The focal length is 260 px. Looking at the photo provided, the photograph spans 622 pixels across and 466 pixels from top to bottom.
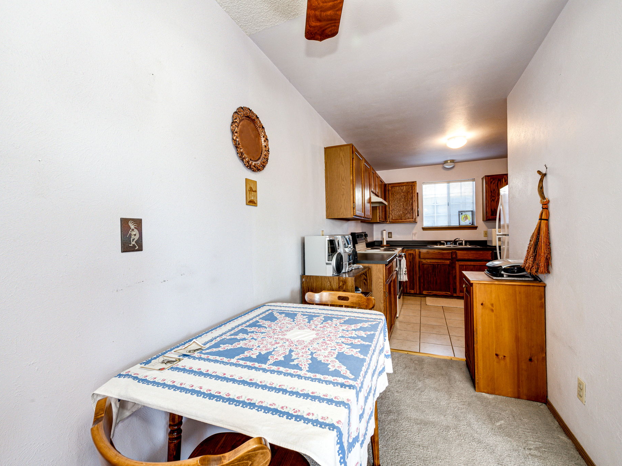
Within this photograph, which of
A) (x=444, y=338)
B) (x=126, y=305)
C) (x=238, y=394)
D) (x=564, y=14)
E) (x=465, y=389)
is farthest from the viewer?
(x=444, y=338)

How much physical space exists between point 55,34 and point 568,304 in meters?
2.68

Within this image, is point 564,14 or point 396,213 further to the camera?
point 396,213

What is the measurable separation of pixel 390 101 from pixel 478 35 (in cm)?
93

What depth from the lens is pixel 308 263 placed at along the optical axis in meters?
2.41

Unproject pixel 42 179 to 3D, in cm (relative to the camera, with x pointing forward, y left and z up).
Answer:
(80, 81, 16)

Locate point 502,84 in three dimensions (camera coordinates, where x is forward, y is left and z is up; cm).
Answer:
(238, -178, 138)

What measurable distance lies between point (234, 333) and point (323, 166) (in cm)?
230

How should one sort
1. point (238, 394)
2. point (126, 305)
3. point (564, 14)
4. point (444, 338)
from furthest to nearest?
point (444, 338) → point (564, 14) → point (126, 305) → point (238, 394)

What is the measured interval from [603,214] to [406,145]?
3076mm

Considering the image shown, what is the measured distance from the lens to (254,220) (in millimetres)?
1793

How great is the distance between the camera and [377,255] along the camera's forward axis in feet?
11.4

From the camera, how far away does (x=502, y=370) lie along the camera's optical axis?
6.40ft

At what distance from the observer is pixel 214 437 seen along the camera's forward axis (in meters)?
1.04

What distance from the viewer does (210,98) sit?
146cm

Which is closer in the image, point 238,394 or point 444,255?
point 238,394

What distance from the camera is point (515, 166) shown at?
2.39 meters

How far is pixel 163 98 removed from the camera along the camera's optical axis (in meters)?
1.20

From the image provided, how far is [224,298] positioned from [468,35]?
2.39 m

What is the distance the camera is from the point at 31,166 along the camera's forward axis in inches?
30.6

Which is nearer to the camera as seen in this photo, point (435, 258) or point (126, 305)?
point (126, 305)

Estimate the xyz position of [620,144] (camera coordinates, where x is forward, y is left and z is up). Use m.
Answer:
(1.11, -1.34, 0.38)

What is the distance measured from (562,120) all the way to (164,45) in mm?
2253
